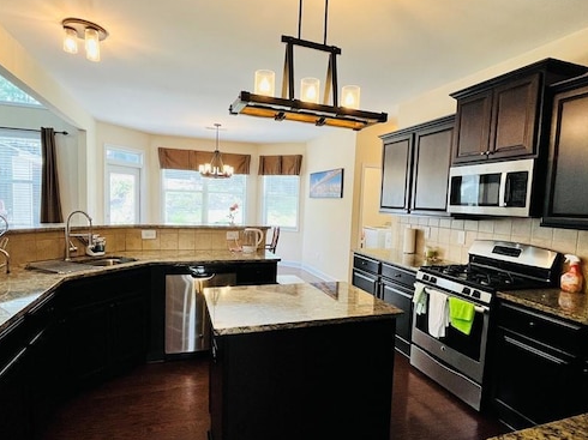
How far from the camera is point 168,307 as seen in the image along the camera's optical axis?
3.13 m

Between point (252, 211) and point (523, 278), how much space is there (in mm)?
6359

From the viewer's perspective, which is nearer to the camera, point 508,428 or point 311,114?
point 311,114

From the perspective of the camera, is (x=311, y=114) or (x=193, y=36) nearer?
(x=311, y=114)

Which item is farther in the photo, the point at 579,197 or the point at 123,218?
the point at 123,218

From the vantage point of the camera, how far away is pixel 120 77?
4069 mm

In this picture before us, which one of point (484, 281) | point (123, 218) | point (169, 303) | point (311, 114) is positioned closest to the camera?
point (311, 114)

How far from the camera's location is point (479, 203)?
9.42ft

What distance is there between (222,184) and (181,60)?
4868 millimetres

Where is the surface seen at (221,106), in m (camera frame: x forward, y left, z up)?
(5.16, 1.03, 1.60)

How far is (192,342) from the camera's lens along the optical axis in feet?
10.6

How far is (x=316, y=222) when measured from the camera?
718 cm

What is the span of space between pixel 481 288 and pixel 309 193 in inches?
209

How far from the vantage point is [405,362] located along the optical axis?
3.37 metres

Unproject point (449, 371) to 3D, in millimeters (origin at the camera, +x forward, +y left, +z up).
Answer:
(2783, -1218, -1187)

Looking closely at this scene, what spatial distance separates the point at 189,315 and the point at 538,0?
3.41 meters

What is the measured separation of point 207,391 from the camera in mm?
2711

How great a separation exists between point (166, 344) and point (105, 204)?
4452mm

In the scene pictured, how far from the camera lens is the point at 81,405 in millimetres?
2466

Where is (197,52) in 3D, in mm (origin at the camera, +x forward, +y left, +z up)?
(3275, 863, 1496)

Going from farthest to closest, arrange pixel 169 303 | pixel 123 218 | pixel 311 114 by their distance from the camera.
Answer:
pixel 123 218, pixel 169 303, pixel 311 114

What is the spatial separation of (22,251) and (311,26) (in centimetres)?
277

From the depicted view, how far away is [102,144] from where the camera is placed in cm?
661
